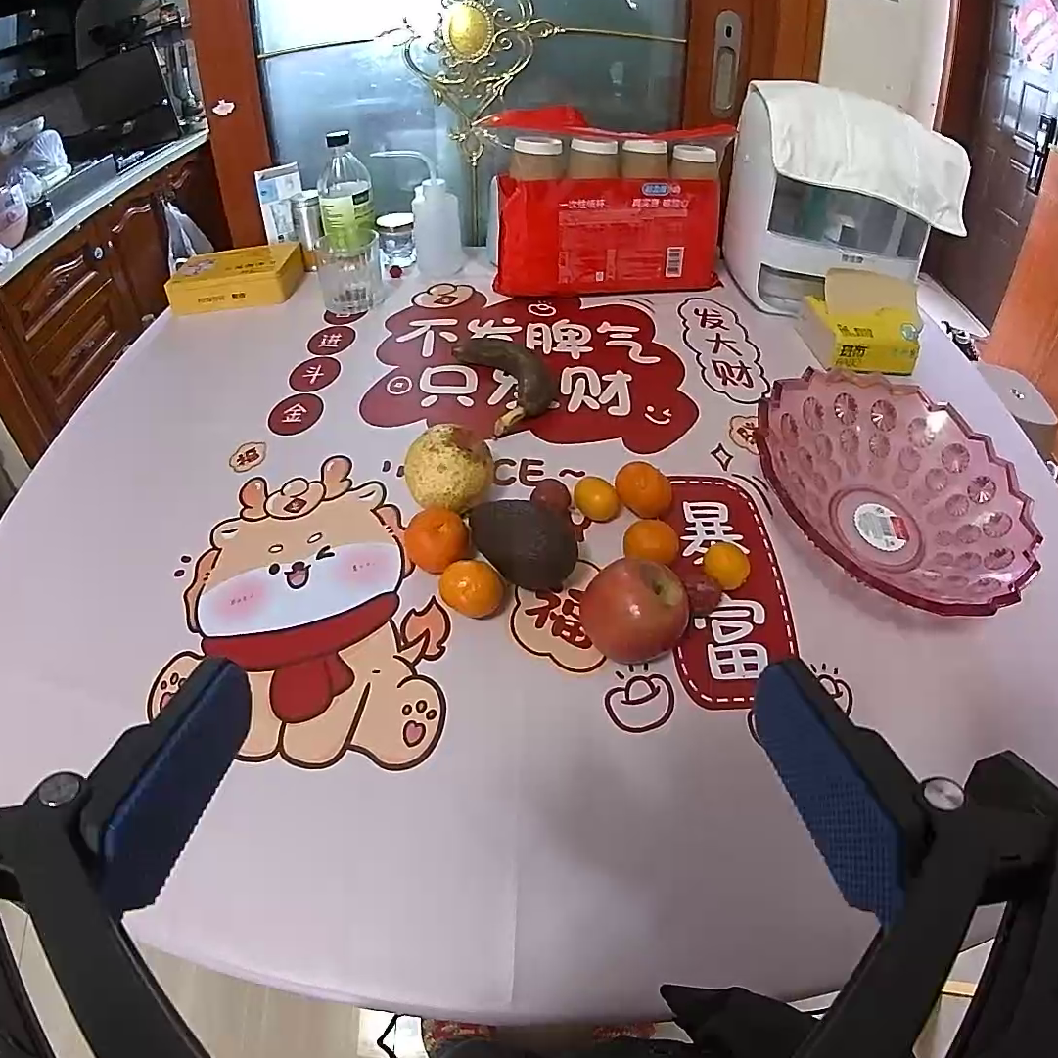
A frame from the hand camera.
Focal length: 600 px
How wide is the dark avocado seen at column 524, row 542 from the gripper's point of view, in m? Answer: Just about 0.055 metres.
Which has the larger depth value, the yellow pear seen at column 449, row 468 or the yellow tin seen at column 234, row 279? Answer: The yellow tin.
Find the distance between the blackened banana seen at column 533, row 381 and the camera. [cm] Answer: About 54.7 centimetres from the camera.
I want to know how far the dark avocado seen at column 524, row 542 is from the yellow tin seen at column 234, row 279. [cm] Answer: Looks like 57.6 centimetres.
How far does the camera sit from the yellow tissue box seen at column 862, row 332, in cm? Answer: The camera is 57.4 centimetres from the yellow tissue box seen at column 862, row 332.
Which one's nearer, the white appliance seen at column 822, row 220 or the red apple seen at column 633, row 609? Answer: The red apple is closer to the camera.
